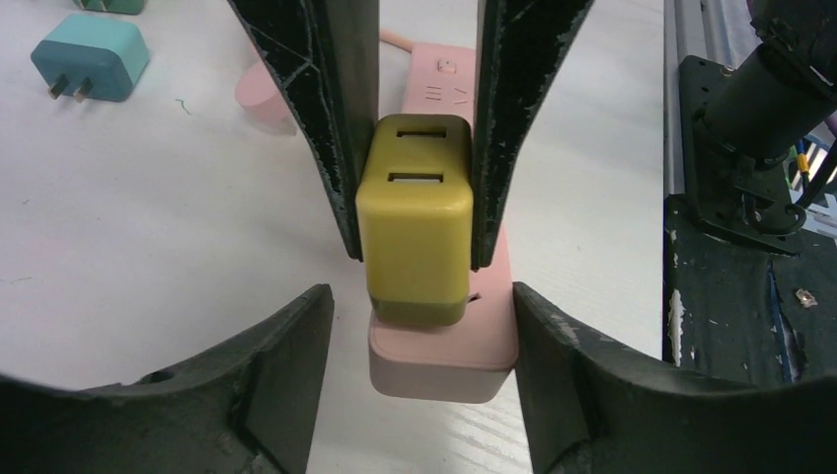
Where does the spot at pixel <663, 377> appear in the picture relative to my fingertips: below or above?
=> below
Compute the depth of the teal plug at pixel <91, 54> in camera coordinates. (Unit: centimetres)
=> about 23.6 cm
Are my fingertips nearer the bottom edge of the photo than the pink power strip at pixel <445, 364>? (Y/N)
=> N
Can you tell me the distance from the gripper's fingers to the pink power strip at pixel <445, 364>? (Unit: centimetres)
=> about 3.9 cm
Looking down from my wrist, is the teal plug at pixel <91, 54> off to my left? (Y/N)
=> Y
